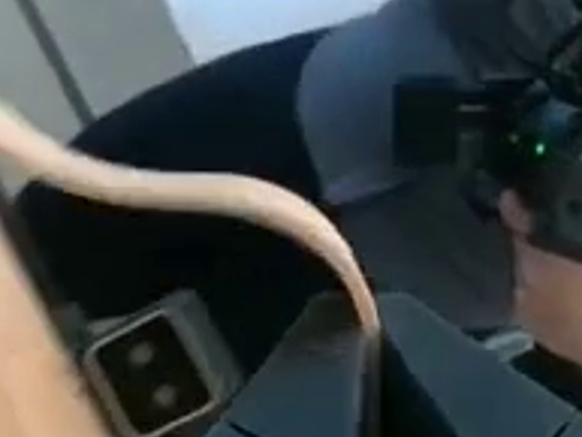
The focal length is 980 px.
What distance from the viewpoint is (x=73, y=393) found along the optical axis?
0.386 metres

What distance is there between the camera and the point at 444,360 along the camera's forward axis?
0.288 feet

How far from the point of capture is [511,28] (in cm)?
71.4

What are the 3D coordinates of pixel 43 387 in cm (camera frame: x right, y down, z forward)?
(-9.4, 6.3, 37.1)

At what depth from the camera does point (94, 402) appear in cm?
39.5

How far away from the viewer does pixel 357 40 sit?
2.588 ft

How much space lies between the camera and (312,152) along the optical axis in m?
0.772

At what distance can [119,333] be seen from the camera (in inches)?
15.13

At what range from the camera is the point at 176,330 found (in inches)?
14.99

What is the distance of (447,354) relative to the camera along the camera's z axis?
90mm
